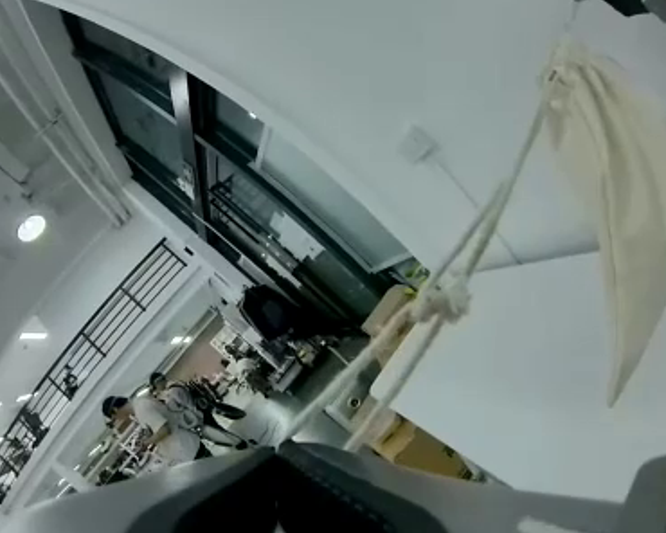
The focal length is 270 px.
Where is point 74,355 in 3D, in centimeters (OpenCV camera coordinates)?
(-589.8, 187.2, 426.1)

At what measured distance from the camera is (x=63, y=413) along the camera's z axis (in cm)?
343.7

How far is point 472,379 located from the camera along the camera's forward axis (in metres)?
0.648

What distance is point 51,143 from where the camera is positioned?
2.581 m

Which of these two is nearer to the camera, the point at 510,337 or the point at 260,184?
the point at 510,337

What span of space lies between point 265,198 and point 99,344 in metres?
5.582

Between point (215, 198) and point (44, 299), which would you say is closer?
point (215, 198)

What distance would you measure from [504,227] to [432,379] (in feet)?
1.865

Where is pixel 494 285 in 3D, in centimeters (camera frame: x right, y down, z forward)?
(54.6, 4.9, 88.4)

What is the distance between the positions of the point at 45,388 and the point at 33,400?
0.558m

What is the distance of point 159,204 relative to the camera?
15.118ft

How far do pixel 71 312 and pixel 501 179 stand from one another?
7685mm

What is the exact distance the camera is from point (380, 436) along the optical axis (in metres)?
1.001

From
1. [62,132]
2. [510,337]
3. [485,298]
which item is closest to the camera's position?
[510,337]

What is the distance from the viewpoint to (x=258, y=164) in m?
2.109

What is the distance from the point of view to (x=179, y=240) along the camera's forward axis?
4.678 m

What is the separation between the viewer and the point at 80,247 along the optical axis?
15.915ft
